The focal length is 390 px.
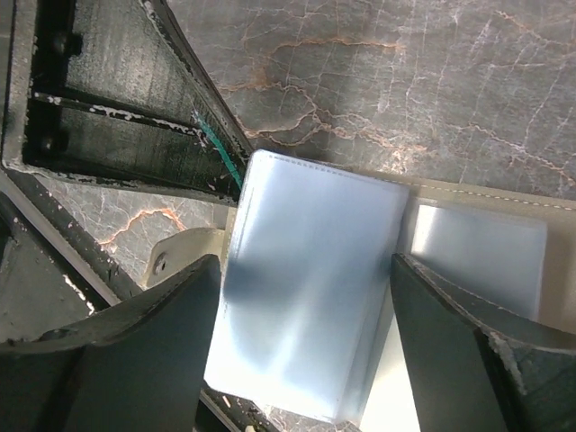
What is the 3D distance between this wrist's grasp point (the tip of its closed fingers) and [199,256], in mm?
60

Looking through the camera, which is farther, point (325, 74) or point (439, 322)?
point (325, 74)

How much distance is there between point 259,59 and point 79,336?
6.06 inches

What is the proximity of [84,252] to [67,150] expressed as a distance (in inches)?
6.65

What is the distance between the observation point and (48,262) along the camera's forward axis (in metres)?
0.275

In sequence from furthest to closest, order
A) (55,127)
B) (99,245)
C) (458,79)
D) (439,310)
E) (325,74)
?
1. (99,245)
2. (325,74)
3. (458,79)
4. (55,127)
5. (439,310)

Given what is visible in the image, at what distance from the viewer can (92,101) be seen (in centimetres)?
12.1

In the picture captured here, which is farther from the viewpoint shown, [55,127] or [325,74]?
[325,74]

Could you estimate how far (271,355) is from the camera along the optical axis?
0.478 feet

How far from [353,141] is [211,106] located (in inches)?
2.50

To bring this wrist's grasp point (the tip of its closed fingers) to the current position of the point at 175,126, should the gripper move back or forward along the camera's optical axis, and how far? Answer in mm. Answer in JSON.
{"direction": "back", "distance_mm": 20}

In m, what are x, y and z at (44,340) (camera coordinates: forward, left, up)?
(0.073, 0.044, -0.023)

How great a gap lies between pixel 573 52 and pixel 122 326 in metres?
0.158

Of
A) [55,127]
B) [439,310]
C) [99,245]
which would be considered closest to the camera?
[439,310]

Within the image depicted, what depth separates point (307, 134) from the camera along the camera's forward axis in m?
0.176

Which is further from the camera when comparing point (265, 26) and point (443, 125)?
point (265, 26)

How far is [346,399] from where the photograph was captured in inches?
5.70

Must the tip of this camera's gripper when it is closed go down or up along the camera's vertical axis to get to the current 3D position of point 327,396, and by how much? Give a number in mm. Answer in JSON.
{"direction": "down", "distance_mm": 50}

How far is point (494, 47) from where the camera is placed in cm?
13.8

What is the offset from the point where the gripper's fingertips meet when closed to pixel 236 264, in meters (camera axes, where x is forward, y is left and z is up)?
(-0.003, 0.026, 0.000)

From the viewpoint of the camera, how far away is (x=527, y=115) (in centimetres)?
13.2

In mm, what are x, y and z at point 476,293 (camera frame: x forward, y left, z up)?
(129, -64, -27)

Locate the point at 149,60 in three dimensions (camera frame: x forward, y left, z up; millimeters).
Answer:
(122, 43, 48)

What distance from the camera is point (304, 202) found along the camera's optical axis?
0.141m

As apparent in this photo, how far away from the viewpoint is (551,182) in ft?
0.419

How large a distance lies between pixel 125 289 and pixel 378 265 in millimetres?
183

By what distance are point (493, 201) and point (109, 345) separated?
5.07 inches
